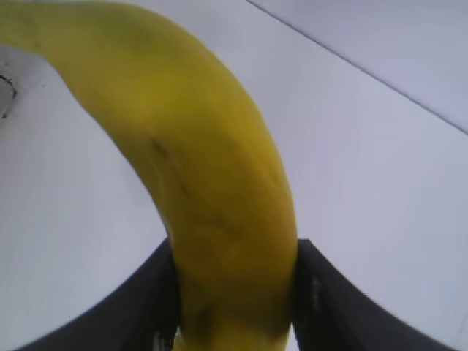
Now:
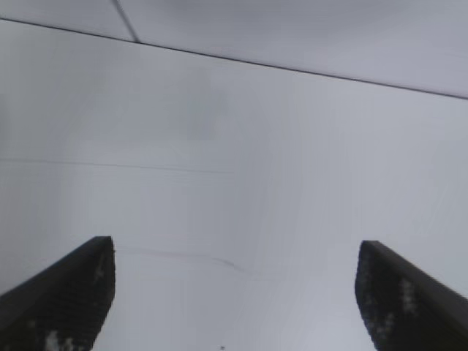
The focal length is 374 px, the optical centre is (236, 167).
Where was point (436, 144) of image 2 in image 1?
[432, 164]
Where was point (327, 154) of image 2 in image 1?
[343, 140]
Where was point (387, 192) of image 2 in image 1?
[379, 188]
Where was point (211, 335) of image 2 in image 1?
hidden
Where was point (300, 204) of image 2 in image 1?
[307, 173]
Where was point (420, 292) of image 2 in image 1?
on the gripper
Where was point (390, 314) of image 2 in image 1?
on the gripper
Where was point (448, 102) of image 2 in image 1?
[453, 133]
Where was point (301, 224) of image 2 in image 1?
[302, 190]
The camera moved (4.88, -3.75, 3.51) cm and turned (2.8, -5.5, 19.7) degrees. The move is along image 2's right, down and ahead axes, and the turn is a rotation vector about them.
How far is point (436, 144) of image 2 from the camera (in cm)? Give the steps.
In image 1: (432, 164)
Lens distortion: small
With the camera's turn undone = (432, 164) rotated by (-2.8, 5.5, -19.7) degrees = (469, 107)
Shift in y = 107 - 144 = -37 px
Pixels from centre = 107 - 167 = -60 px
Depth = (focal length × move down - pixels from centre × move ahead) / shift = (374 × (-3.75) - (-60) × 3.51) / (-37) = (-1402.5 - (-210.6)) / (-37) = -1191.9 / (-37) = 32.2 cm
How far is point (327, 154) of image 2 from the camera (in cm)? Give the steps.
In image 1: (343, 140)
Lens distortion: small
With the camera's turn undone = (343, 140) rotated by (-2.8, 5.5, -19.7) degrees = (369, 116)
Shift in x = 369 - 327 = 42 px
Pixels from centre = 369 - 236 = 133 px
Depth = (focal length × move right - pixels from centre × move ahead) / shift = (374 × 4.88 - 133 × 3.51) / 42 = (1825.12 - 466.83) / 42 = 1358.29 / 42 = 32.3 cm
